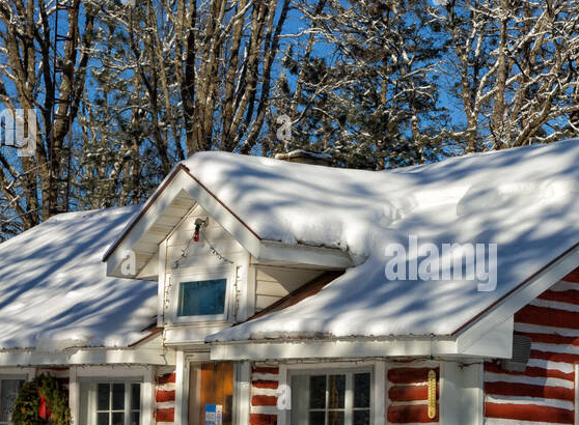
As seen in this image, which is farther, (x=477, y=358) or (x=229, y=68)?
(x=229, y=68)

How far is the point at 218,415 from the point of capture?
52.0 ft

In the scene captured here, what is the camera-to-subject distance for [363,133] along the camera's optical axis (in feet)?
112

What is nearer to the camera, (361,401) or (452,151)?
(361,401)

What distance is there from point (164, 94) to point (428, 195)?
16.6m

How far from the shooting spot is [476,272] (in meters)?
13.3

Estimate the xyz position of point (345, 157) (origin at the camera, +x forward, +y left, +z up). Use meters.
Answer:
(34.05, -1.44, 1.43)

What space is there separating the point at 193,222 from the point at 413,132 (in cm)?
1882

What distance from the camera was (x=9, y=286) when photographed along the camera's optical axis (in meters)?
22.5

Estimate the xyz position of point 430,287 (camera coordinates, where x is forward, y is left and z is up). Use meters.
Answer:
(13.25, -1.42, -0.76)

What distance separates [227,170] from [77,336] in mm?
3309

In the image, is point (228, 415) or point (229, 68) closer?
point (228, 415)

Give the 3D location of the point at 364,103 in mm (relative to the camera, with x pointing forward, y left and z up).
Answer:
(34914, -1995, 2887)

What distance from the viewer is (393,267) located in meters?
14.3

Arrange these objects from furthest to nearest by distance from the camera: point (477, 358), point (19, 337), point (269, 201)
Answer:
point (19, 337) → point (269, 201) → point (477, 358)

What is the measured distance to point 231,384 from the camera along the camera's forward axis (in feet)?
52.8

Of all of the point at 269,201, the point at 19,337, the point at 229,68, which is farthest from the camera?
the point at 229,68

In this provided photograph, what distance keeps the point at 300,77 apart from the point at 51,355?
17.2 metres

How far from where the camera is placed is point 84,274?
2120 cm

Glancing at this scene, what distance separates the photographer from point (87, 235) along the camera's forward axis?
23868mm

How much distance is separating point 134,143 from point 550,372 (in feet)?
82.7

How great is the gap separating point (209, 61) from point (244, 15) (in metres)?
1.51

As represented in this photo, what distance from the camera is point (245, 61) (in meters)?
31.6
